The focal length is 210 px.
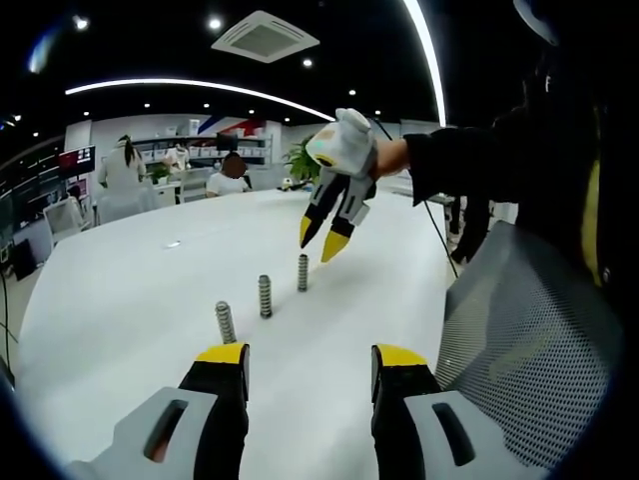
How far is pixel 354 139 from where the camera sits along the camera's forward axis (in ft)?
0.712

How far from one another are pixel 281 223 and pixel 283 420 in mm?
591

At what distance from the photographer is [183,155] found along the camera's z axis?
12.028 ft

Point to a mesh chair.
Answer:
[529,340]

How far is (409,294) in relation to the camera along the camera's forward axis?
0.325 metres

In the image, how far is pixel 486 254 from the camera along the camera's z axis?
0.269m

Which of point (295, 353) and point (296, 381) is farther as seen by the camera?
point (295, 353)

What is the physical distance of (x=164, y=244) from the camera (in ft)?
1.495

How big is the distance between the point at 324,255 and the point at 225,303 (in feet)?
0.508

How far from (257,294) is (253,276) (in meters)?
0.056

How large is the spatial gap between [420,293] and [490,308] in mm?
142

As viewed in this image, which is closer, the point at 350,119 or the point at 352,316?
the point at 350,119

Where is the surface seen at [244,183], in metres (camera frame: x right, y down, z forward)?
(-0.759, -0.686, 2.079)

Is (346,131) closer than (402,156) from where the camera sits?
Yes

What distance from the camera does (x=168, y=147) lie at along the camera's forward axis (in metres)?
3.908

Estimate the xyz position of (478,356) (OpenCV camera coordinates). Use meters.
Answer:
(0.178, 0.118, 0.156)

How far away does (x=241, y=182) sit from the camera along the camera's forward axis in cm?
205.5

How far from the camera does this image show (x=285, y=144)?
632.6cm
